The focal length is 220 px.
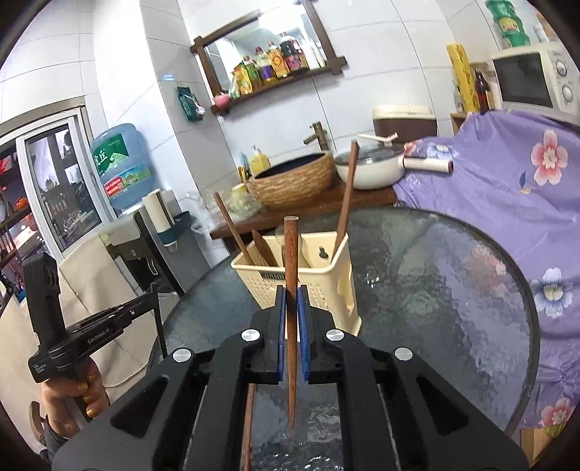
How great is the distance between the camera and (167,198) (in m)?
0.960

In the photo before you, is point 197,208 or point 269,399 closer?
point 269,399

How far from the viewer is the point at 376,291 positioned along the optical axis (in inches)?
14.33

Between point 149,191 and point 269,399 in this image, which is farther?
point 149,191

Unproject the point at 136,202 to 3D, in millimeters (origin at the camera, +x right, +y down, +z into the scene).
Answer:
(-711, -145, 851)

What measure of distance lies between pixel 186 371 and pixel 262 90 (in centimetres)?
118.7

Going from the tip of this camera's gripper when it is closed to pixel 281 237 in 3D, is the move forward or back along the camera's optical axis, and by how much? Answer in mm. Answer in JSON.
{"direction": "forward", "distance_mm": 183}

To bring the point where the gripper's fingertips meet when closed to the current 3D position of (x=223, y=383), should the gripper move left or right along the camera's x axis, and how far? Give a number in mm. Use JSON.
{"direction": "left", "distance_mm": 20}

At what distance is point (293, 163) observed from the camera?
1120mm

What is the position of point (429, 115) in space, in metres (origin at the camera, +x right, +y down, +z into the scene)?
(0.616, -0.524, 0.737)

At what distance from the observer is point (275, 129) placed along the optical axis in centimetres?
113.4

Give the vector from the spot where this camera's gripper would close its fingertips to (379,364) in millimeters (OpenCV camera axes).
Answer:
(30, 9, -65)

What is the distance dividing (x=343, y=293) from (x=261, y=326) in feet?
0.587

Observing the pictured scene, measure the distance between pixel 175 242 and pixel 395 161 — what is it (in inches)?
36.52

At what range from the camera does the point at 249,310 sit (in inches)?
17.05

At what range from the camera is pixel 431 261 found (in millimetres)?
368

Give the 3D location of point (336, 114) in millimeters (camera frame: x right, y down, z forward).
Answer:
(243, -618, 1022)

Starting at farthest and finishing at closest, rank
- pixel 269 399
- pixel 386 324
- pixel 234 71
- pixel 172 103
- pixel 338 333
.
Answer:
pixel 234 71, pixel 172 103, pixel 386 324, pixel 269 399, pixel 338 333

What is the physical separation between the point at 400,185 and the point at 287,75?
2.472 feet

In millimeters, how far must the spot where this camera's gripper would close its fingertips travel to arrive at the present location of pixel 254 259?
200

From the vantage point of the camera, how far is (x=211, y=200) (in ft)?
3.272

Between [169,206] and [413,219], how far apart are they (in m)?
1.015

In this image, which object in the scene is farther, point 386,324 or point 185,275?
point 185,275

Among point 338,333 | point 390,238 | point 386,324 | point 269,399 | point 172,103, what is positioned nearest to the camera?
point 338,333

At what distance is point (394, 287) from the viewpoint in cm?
35.4

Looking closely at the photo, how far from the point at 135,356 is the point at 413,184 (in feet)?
5.012

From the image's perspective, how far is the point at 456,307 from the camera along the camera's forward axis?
259 millimetres
